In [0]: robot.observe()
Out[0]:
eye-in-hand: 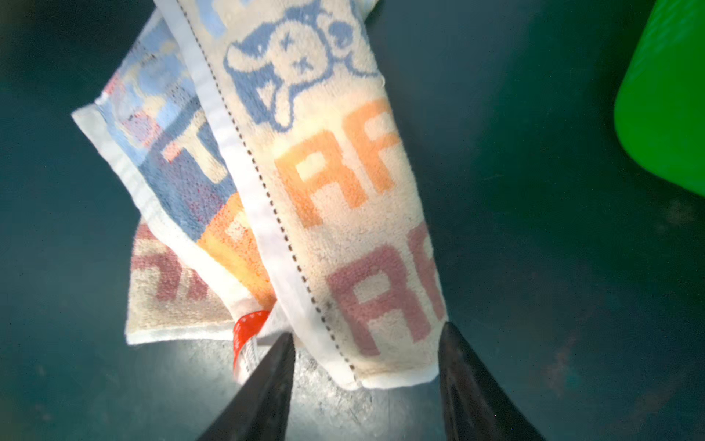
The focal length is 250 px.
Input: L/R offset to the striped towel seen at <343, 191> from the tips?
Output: 0.4 cm left.
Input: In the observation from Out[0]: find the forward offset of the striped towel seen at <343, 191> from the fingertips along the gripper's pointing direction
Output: ~4.6 cm.
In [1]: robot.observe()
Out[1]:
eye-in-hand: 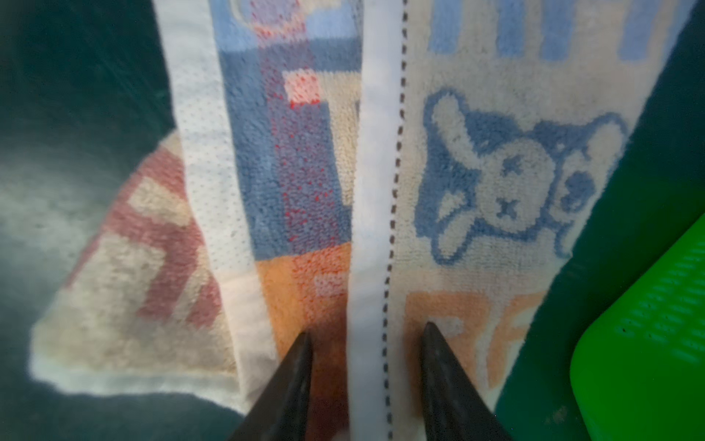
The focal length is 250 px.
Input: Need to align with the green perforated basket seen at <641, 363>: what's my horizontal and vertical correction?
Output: 15.4 cm right, 4.3 cm down.
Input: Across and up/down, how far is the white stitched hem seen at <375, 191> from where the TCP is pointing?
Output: 0.9 cm right, 5.1 cm up.
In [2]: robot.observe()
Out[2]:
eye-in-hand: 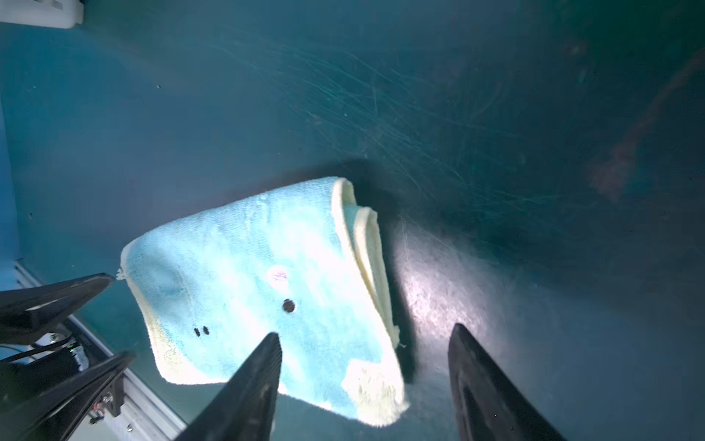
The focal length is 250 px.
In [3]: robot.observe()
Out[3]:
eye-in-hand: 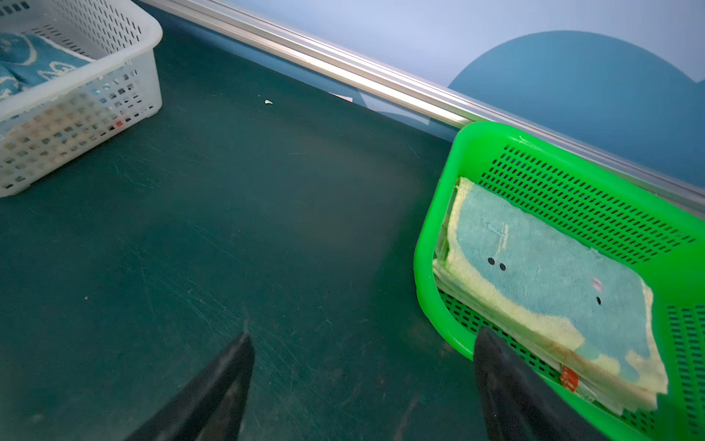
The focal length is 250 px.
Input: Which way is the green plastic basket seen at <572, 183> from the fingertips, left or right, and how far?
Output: 28.1 cm right.
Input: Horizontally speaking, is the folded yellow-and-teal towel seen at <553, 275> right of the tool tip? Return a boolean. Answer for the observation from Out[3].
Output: True
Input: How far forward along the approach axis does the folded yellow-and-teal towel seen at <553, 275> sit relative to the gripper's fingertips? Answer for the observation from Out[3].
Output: ~16.3 cm.
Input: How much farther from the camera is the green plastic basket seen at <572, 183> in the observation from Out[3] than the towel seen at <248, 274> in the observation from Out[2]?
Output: 14.8 cm.
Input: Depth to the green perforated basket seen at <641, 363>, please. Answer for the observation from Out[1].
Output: ~13.1 cm.
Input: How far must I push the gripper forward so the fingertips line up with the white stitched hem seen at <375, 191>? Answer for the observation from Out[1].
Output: ~2.0 cm.
